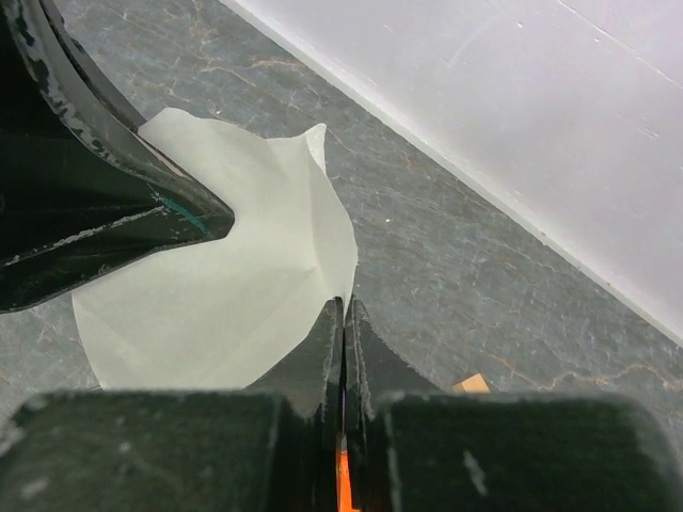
Operator: Give me the range from the camera to pixel column 381, row 354.
(a) 14.8 centimetres
(b) 9.6 centimetres
Robot: b
Operator: From the camera, how far is pixel column 281, row 57?
(a) 64.6 centimetres
(b) 135.7 centimetres
Robot: a
Operator: If I'm looking through this camera, how far away is pixel column 525, row 346?
(a) 115.3 centimetres
(b) 53.1 centimetres
Robot: b
Operator: Tell me the distance between the camera and pixel column 571, row 414.
(a) 5.1 centimetres
(b) 3.3 centimetres
(c) 7.9 centimetres
(d) 12.4 centimetres
Robot: b
Operator: From the camera, how far is pixel column 558, row 42?
(a) 14.9 centimetres
(b) 26.1 centimetres
(c) 79.7 centimetres
(d) 45.6 centimetres
Robot: d
Operator: How far from the camera would you say pixel column 203, row 105 is?
(a) 58.4 centimetres
(b) 106.0 centimetres
Robot: a
Operator: How far off is pixel column 12, row 146 from whoever took this picture?
(a) 9.5 centimetres
(b) 5.1 centimetres
(c) 17.8 centimetres
Robot: a
